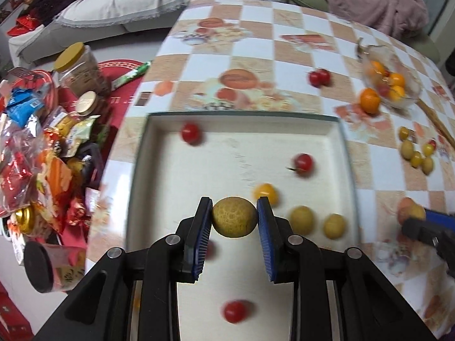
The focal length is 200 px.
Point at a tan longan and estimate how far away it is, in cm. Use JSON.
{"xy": [235, 216], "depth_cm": 10.6}
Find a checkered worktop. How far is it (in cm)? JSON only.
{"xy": [258, 27], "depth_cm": 31.6}
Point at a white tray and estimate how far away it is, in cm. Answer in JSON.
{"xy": [344, 138], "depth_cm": 18.2}
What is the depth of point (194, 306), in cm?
14.0
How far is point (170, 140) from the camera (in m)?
0.212
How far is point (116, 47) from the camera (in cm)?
112.9
